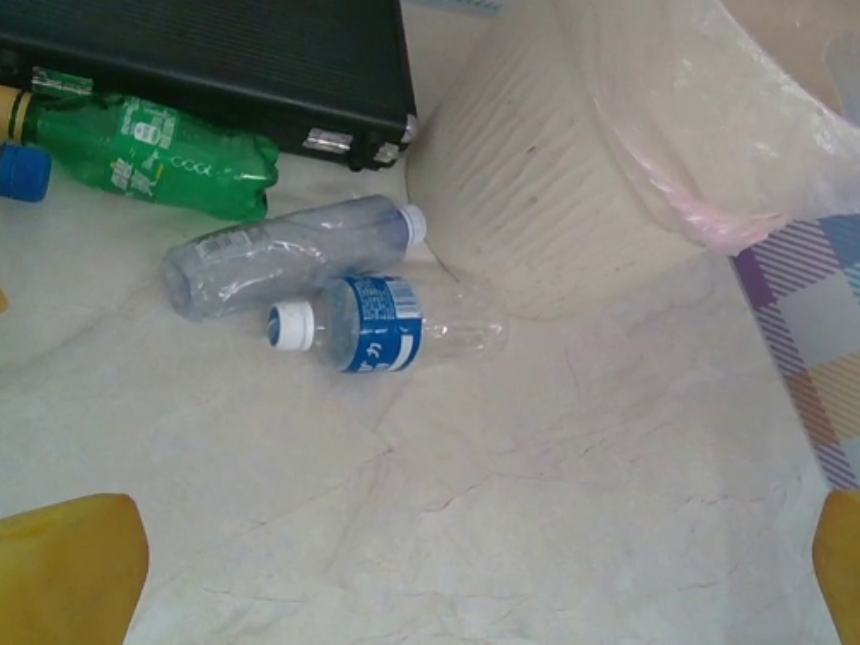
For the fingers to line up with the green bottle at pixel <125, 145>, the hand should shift twenty centimetres left.
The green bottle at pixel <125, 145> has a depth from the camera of thirty-nine centimetres.
